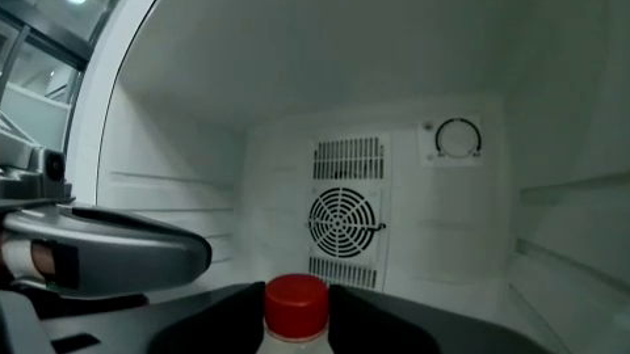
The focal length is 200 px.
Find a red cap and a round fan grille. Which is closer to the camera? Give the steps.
Red cap: at (294, 303), depth ≈ 8.1 cm
Round fan grille: at (345, 219), depth ≈ 21.5 cm
Comparison: 8.1 < 21.5
Closer: red cap
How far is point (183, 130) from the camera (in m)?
0.233
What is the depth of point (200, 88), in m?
0.189
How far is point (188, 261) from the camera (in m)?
0.091
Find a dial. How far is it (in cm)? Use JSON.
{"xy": [457, 138], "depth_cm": 16.3}
